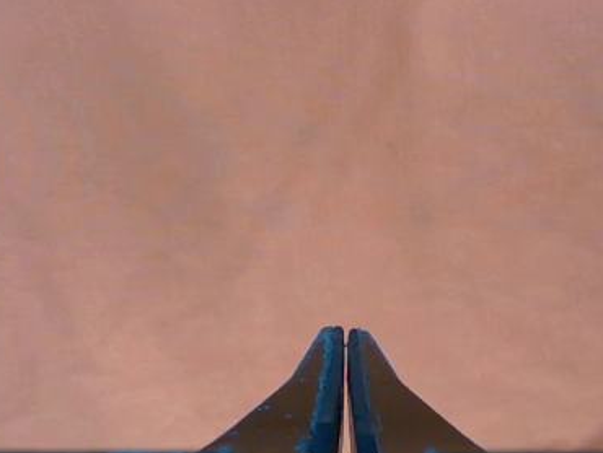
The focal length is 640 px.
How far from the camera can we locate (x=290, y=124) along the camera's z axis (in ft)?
0.708

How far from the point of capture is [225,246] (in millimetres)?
227

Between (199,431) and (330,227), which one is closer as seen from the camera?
(330,227)

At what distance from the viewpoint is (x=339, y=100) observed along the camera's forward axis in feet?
0.698

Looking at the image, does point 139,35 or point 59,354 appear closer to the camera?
point 139,35

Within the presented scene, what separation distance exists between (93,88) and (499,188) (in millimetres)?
140

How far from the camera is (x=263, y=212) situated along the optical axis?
0.223m

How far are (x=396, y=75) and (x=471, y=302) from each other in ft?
0.273

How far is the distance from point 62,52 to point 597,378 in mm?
219

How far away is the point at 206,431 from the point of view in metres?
0.245

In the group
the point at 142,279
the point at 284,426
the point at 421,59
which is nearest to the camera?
the point at 284,426

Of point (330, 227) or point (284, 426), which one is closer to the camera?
point (284, 426)

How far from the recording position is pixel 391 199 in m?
0.219

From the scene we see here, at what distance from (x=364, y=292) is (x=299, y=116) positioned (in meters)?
0.065

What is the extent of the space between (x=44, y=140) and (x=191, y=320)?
79 millimetres

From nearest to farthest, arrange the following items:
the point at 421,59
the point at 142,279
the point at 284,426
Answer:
the point at 284,426 < the point at 421,59 < the point at 142,279

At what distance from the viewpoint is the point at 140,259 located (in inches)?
9.09

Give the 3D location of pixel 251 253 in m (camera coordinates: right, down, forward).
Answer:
(-0.017, 0.010, 0.227)

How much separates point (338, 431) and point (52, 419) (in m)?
0.192

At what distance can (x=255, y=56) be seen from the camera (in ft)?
0.695

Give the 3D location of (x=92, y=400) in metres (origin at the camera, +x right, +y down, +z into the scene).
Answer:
(-0.079, 0.066, 0.245)

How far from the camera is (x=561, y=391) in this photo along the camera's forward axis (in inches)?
9.03

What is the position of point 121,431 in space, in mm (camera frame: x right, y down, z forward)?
(-69, 79, 247)
